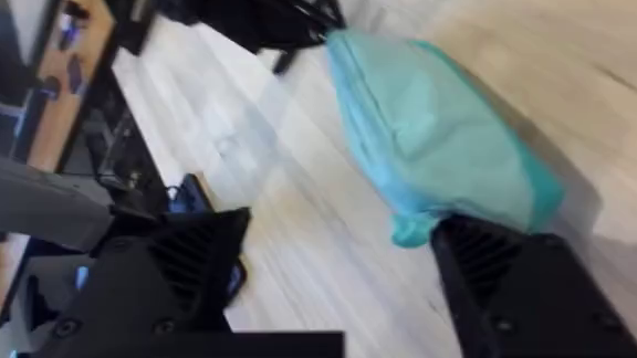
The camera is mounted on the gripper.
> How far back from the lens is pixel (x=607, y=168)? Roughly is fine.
256 mm
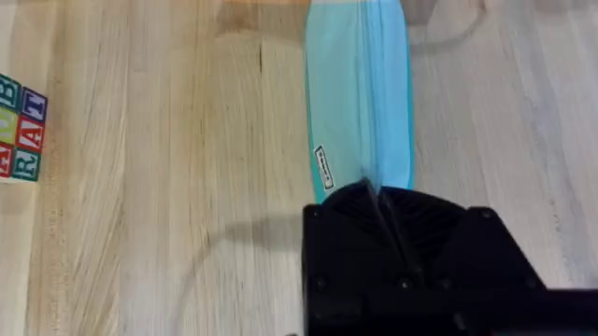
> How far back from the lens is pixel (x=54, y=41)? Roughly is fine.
376 mm
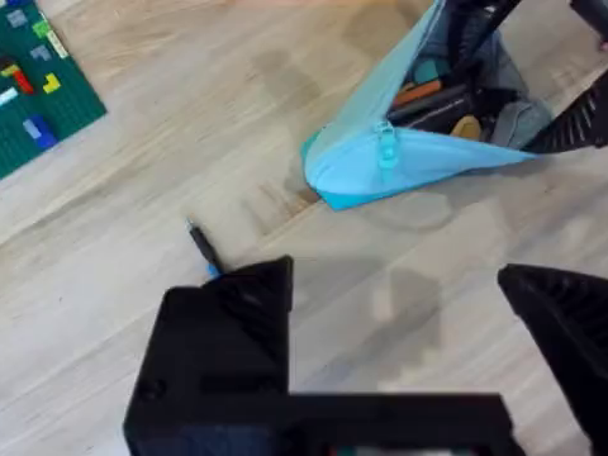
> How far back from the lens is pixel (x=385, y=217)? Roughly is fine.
466 mm
